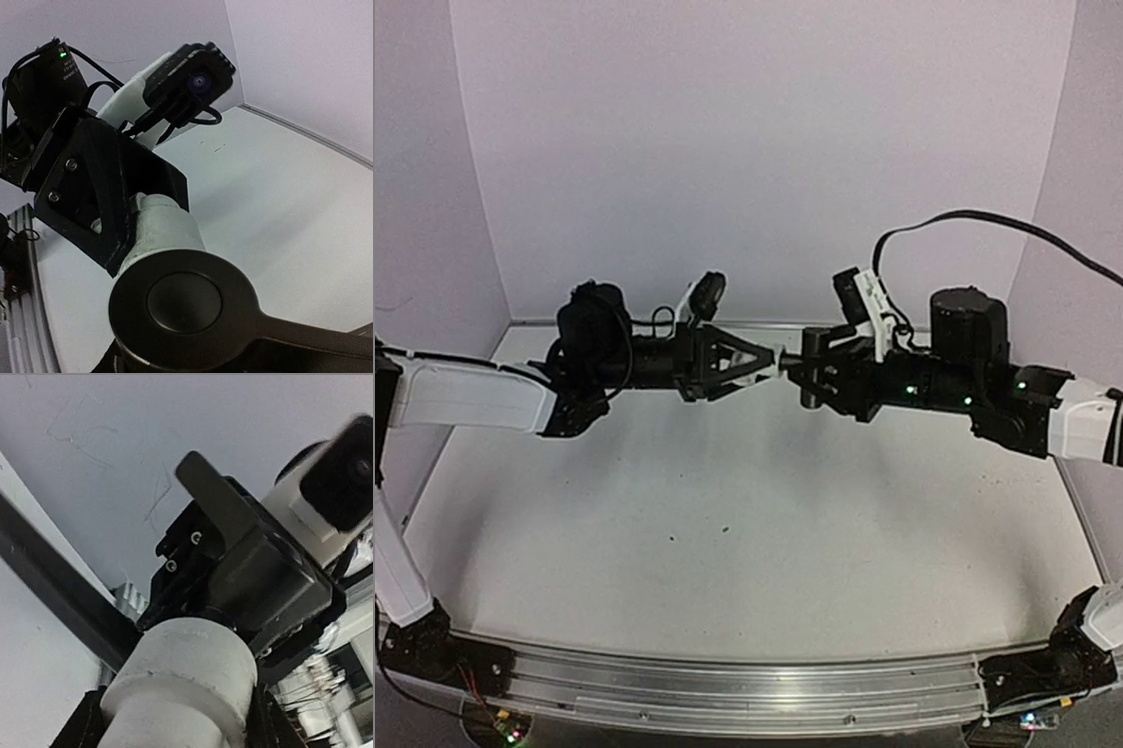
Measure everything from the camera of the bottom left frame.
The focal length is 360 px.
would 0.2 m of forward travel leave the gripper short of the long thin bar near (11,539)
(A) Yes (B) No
(B) No
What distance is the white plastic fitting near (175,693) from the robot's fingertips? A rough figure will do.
0.02 m
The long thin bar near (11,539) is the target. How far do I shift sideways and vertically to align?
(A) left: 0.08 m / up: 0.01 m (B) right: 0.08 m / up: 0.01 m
(A) left: 0.08 m / up: 0.01 m
